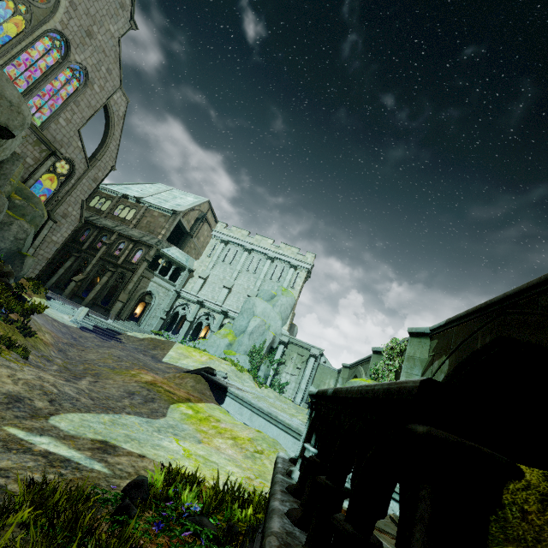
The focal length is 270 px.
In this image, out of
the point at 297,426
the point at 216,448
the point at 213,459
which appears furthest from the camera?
the point at 297,426

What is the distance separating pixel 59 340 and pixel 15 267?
9.99 meters

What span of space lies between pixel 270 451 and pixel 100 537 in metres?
6.49

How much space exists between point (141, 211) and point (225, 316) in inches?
692

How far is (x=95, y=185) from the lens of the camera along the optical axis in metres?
27.9

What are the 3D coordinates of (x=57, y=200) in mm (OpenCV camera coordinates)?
(-19739, -6684, 25016)

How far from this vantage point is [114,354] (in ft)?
49.3

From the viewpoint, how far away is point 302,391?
27672 mm

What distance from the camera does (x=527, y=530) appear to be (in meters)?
0.88

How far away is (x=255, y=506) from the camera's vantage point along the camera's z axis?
3.88 metres

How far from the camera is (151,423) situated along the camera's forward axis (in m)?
7.14

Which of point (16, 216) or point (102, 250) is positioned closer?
point (16, 216)

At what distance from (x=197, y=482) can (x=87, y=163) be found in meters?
30.9

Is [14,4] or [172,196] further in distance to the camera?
[172,196]

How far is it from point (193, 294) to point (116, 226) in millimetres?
12829

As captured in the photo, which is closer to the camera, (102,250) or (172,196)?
(102,250)

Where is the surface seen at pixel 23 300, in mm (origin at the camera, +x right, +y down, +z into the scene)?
(-11276, 1214, 12336)

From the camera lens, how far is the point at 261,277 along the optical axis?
110 feet

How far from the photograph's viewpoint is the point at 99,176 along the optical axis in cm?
2800

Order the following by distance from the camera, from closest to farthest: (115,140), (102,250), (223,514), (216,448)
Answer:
(223,514)
(216,448)
(115,140)
(102,250)

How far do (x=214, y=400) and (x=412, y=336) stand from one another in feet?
29.1

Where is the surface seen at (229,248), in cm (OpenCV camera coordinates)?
(-587, -330, 3575)

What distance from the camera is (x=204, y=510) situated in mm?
3553
